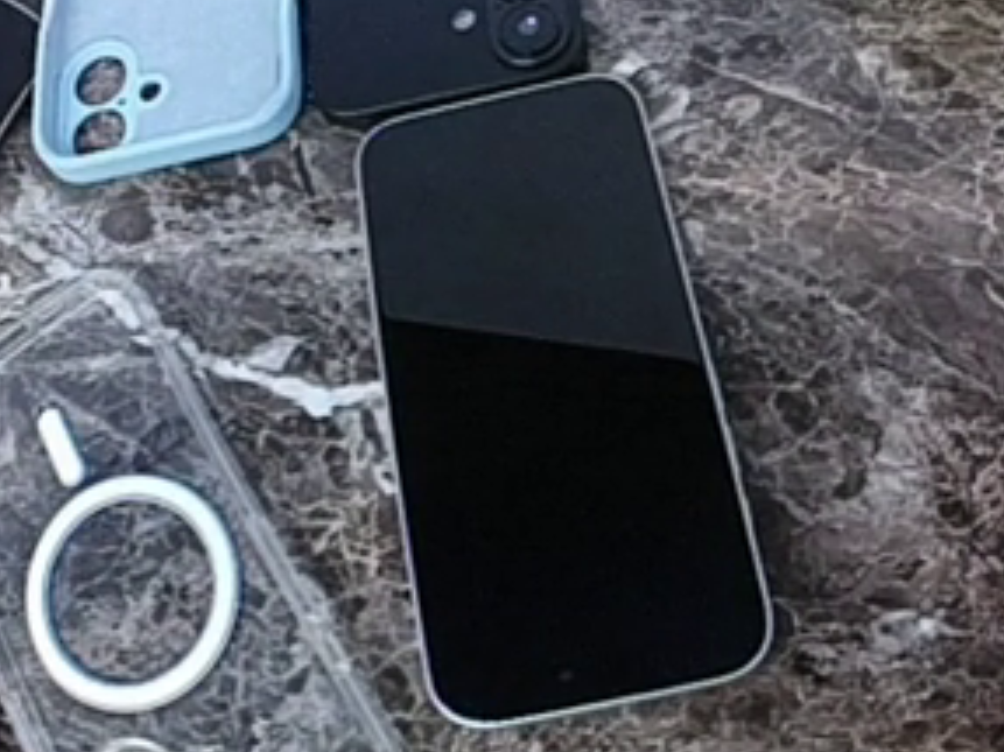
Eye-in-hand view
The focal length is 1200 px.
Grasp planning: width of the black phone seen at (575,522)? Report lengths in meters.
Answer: It measures about 0.070 meters.
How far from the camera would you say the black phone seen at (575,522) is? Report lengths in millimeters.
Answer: The black phone seen at (575,522) sits about 244 millimeters away.
